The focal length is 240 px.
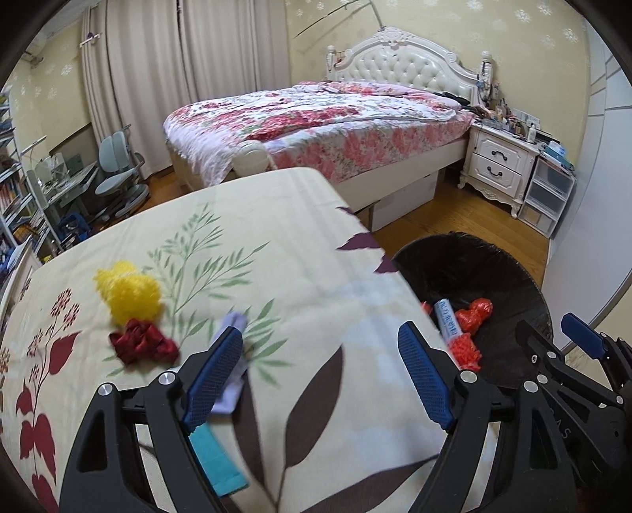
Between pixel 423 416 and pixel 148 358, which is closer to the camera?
pixel 423 416

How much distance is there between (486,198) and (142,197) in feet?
9.846

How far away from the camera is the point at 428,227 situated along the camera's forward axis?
4.198 ft

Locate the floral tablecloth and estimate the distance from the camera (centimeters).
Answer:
(277,245), 24.9 centimeters

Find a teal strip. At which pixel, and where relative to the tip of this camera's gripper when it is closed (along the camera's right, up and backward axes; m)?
[217, 462], offset (-0.061, -0.086, 0.028)

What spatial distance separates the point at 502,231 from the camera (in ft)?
4.054

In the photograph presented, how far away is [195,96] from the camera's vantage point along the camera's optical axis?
197.8 centimetres

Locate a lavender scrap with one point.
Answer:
(233,324)

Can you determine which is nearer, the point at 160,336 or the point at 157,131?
the point at 160,336

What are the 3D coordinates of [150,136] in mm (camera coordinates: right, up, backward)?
(-1836, 1420, -1912)

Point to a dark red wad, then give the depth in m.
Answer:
[142, 347], 0.145 m

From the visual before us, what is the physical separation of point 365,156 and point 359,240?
0.696 metres

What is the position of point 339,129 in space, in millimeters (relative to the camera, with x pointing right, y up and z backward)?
(73, 441, -699)

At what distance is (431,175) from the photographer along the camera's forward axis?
1.313 meters

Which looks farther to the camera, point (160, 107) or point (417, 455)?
point (160, 107)

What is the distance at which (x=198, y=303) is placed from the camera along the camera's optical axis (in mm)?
198

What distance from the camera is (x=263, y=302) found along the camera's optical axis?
197mm

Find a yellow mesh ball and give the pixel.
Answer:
(128, 290)

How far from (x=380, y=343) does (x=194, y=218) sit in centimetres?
28.2

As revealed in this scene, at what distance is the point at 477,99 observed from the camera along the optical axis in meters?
1.291

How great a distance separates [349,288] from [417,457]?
147mm

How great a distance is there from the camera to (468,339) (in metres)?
0.287
